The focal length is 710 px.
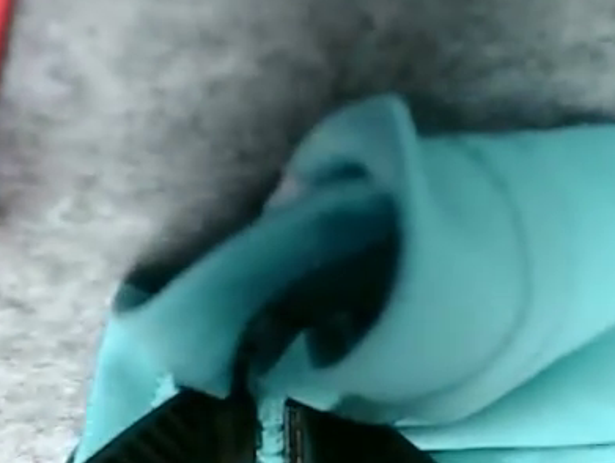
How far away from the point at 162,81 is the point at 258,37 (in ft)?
0.035

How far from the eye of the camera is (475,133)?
7.8 centimetres

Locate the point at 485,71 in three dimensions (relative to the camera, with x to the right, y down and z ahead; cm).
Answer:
(1.8, -1.6, 7.4)

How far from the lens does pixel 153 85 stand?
0.233 ft

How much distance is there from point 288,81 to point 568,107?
0.100ft

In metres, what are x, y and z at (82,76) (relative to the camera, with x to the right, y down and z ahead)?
(-0.022, -0.015, 0.069)

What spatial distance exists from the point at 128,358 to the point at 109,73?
2.05 inches

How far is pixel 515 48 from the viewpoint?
72 millimetres

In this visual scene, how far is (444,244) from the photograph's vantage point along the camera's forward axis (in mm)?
78

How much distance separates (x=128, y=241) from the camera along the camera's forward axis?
0.300ft

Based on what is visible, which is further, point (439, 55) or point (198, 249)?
point (198, 249)

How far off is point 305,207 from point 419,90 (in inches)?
0.67

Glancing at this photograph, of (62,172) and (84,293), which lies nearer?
(62,172)

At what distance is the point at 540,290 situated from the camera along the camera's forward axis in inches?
3.30

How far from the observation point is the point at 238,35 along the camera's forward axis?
67mm

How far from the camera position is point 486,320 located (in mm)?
85

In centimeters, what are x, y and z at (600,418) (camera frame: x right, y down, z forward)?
(4.3, 2.8, 10.7)

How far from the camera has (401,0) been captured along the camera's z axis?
6.6cm

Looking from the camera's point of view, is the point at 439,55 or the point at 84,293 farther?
the point at 84,293

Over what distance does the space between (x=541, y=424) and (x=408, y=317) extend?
3.8 centimetres
